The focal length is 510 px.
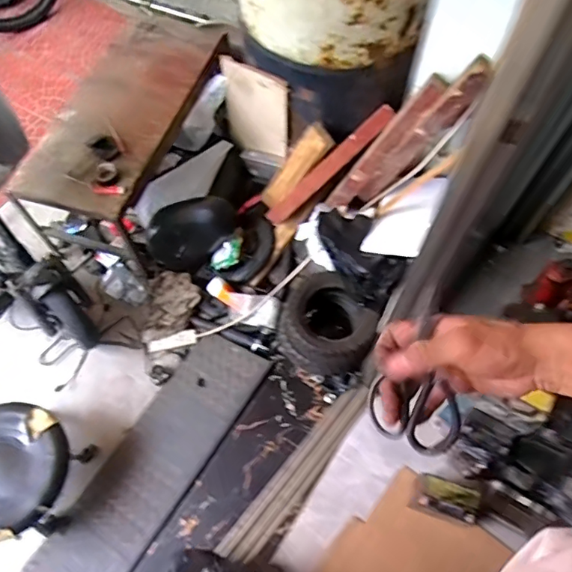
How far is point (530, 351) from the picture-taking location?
40.9cm

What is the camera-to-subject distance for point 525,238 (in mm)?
1581

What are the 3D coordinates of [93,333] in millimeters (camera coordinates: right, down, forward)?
(-546, 135, 1441)

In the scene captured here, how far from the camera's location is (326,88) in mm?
1446

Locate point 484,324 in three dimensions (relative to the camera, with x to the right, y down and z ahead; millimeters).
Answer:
(164, 32, 418)

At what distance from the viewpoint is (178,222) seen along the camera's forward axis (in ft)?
4.899

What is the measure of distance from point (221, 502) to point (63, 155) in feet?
3.379

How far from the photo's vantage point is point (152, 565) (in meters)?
1.215

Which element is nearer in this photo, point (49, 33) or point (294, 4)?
point (294, 4)

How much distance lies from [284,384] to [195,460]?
0.311 meters

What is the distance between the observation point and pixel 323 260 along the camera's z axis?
1455 mm

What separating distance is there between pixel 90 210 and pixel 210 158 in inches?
18.13

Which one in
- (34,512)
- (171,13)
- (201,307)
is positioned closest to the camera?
(34,512)

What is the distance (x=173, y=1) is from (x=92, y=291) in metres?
1.535

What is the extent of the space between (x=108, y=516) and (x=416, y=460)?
81.6cm

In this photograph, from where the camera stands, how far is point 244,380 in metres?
1.436

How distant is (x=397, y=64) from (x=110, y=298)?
1111mm

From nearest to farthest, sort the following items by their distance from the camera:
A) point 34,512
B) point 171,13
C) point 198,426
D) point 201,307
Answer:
point 34,512, point 198,426, point 201,307, point 171,13

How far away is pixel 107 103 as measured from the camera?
59.89 inches

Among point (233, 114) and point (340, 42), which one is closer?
point (340, 42)

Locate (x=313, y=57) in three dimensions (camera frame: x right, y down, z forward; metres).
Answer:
(0.072, -0.602, 1.334)

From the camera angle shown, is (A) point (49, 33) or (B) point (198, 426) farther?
(A) point (49, 33)

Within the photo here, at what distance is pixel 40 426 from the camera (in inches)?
49.92
